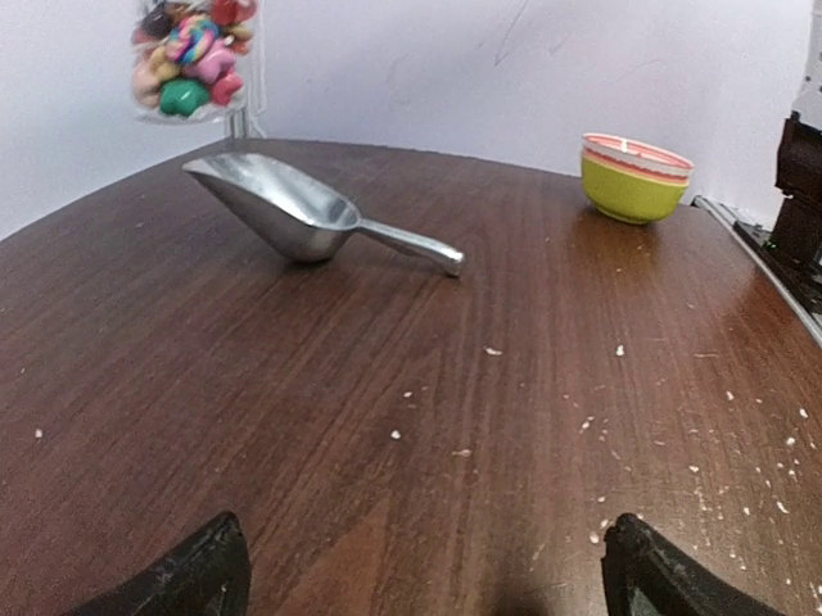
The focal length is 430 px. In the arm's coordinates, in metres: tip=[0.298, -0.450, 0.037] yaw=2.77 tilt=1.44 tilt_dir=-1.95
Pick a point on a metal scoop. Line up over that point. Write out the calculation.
Metal scoop: pixel (306, 221)
Where the gripper would land: (421, 584)
Offset right in the image ≈ -0.064 m
Offset up in the image ≈ 0.163 m
Image right, in the arm's axes = (cos(yaw), sin(yaw)) = (cos(2.77), sin(2.77)) = (-0.932, 0.363)
Image up, in the arm's axes = (-sin(yaw), cos(yaw)) = (-0.363, -0.932)
Move = offset right × image right + offset up × image up = -0.064 × (-0.932, 0.363) + 0.163 × (-0.363, -0.932) = (0.000, -0.175) m
Target = tip + move = (0.298, -0.450) + (0.000, -0.175) = (0.298, -0.625) m
Length of the move = √(0.000² + (-0.175)²) = 0.175 m
Already lined up (within 0.02 m)? 0.175 ≥ 0.02, so no
